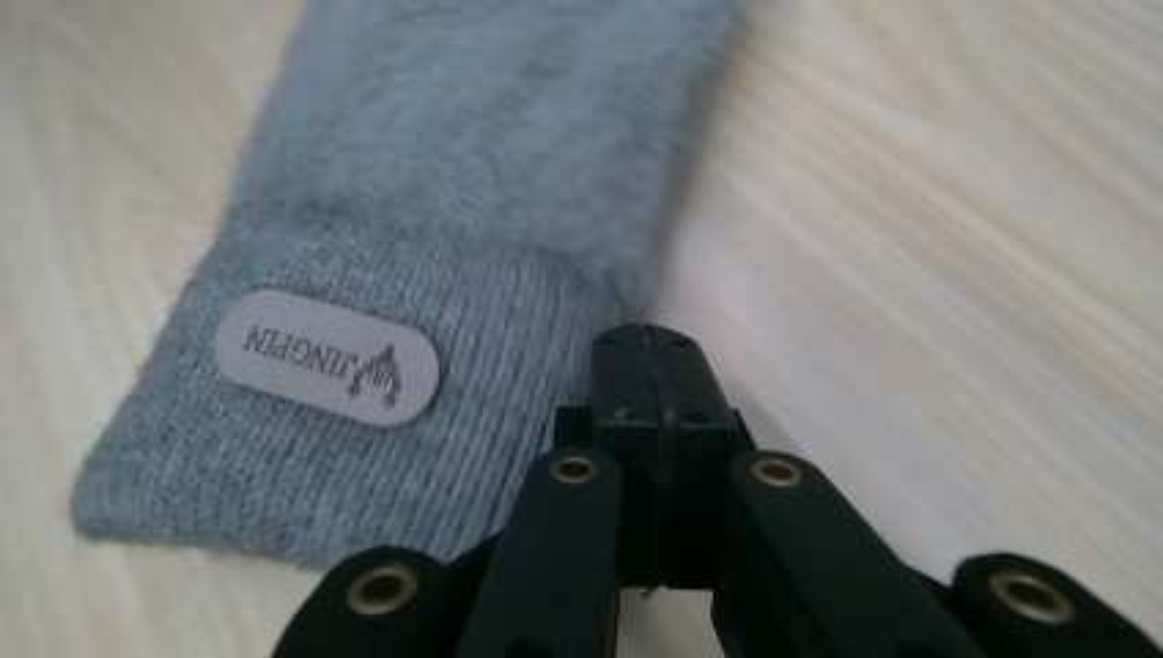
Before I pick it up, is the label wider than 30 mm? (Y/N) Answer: N
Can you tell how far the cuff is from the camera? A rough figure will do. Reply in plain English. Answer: Depth: 94 mm.
